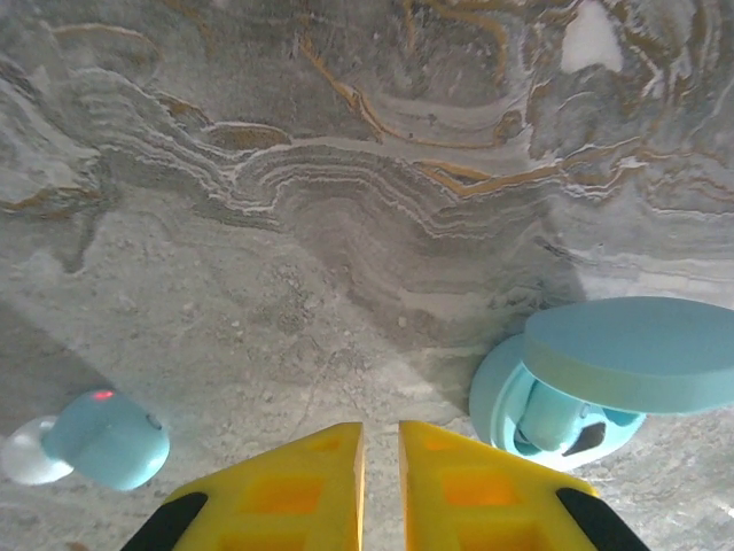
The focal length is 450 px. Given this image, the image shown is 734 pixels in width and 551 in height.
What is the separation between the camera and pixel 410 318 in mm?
116

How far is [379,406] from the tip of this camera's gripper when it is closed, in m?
0.026

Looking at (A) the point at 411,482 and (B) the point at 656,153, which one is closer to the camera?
(A) the point at 411,482

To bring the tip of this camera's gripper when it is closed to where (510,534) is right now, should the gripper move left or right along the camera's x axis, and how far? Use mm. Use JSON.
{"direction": "right", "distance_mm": 17}

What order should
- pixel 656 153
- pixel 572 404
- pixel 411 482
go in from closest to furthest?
pixel 411 482
pixel 572 404
pixel 656 153

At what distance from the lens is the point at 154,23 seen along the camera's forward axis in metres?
0.082

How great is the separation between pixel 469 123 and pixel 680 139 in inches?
3.04

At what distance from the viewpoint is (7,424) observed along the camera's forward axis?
88 mm

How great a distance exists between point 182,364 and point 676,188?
153mm

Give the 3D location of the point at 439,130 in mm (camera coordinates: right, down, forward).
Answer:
(16, -35, 108)

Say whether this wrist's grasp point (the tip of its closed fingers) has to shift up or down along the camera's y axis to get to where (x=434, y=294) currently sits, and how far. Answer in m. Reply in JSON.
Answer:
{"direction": "up", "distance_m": 0.030}

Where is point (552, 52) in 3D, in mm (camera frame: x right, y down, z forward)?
(46, -58, 115)

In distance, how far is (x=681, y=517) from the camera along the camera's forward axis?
0.609 feet

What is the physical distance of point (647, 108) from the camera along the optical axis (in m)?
0.131

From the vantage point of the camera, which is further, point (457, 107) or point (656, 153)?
point (656, 153)

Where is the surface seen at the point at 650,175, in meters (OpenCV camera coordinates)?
(0.085, -0.031, 0.137)

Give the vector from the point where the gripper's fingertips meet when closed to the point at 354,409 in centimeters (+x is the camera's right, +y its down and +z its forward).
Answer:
(-0.6, -0.1, 2.3)

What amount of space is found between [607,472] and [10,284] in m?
0.185

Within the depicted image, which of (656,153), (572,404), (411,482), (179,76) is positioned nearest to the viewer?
(411,482)

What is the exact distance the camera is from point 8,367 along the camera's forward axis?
8.6cm

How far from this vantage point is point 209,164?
9.1 centimetres

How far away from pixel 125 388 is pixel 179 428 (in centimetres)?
1.5

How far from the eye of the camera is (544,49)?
114mm

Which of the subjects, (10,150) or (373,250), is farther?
(373,250)

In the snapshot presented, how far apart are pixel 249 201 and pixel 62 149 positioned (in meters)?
0.034

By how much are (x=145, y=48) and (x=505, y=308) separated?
0.343 feet

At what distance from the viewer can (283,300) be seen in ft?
0.338
